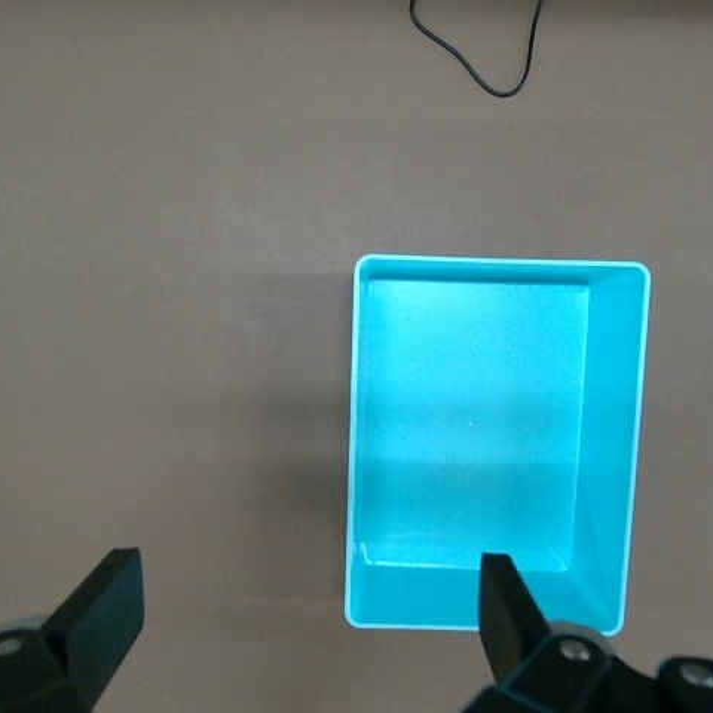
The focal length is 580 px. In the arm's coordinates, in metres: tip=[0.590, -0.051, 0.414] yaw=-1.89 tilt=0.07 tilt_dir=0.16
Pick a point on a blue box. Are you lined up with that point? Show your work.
Blue box: pixel (496, 370)
Going straight down, the gripper lands at: (349, 409)
Error right in the image ≈ 0.144 m
Error up in the image ≈ 0.022 m
Image right, in the arm's axes = (cos(yaw), sin(yaw)) = (cos(-1.89), sin(-1.89)) = (-0.314, -0.949)
Image up, in the arm's axes = (-sin(yaw), cos(yaw)) = (0.949, -0.314)
Move = error right × image right + error up × image up = 0.144 × (-0.314, -0.949) + 0.022 × (0.949, -0.314) = (-0.024, -0.144) m
New position = tip + move = (0.590, -0.051) + (-0.024, -0.144) = (0.566, -0.195) m
Distance to move = √((-0.024)² + (-0.144)²) = 0.146 m
Lined up (within 0.02 m)? 0.146 ≥ 0.02, so no
